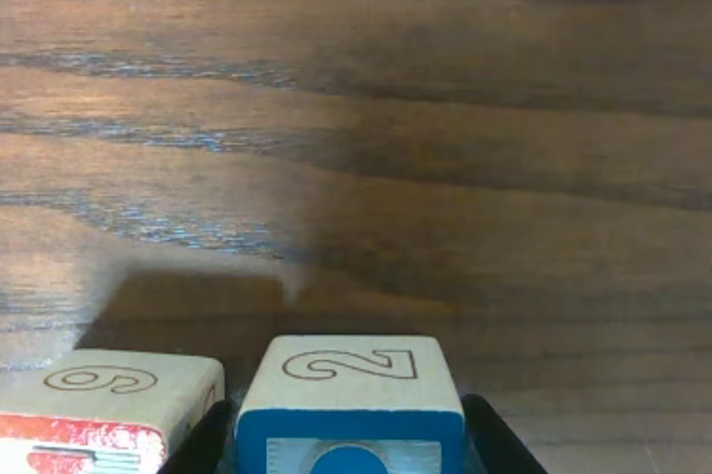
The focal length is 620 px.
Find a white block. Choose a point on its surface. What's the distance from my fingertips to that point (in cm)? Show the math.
Where the fingertips would meet: pixel (337, 449), depth ≈ 9.5 cm
White block: pixel (351, 434), depth ≈ 7.9 cm
Forward = object depth − fingertip depth = 7.9 − 9.5 = -1.6 cm
Right of the fingertips ≈ 0.2 cm
Down from the fingertips ≈ -0.8 cm
Distance = √(forward² + right² + down²) = √((-1.6)² + 0.2² + (-0.8)²) = 1.8 cm
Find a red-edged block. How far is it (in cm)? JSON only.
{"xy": [71, 440], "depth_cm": 8.4}
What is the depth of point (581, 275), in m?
0.106
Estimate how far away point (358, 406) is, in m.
0.080
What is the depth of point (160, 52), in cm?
10.9
